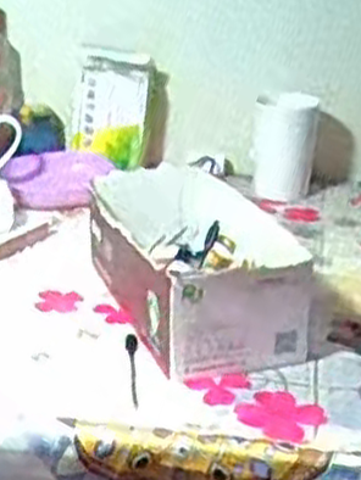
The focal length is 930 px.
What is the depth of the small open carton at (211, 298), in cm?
87.2
